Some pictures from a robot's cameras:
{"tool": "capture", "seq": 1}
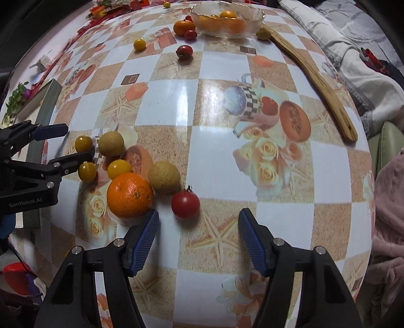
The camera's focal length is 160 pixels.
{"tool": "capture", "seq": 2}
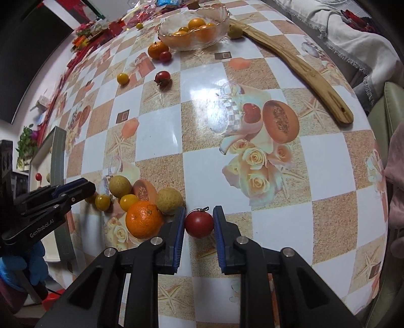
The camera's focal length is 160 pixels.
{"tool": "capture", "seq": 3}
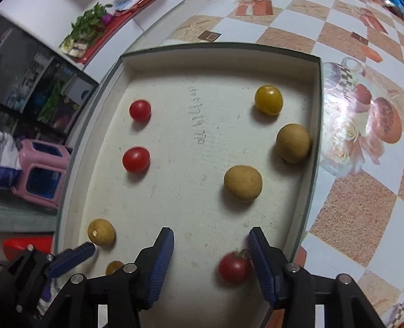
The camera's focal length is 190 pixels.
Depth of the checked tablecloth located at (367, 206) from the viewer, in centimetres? Its depth is about 10 cm.
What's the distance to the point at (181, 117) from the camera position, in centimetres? Roughly 17 cm.
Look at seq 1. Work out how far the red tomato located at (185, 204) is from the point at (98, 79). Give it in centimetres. Estimated: 25 cm.
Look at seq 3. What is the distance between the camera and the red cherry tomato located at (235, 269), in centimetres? Somewhere near 11 cm.
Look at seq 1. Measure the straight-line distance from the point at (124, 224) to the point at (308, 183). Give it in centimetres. Looks like 18 cm.
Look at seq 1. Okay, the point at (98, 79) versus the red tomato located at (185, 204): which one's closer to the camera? The red tomato located at (185, 204) is nearer the lens.
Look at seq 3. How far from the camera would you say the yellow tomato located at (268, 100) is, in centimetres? It's about 13 cm away.
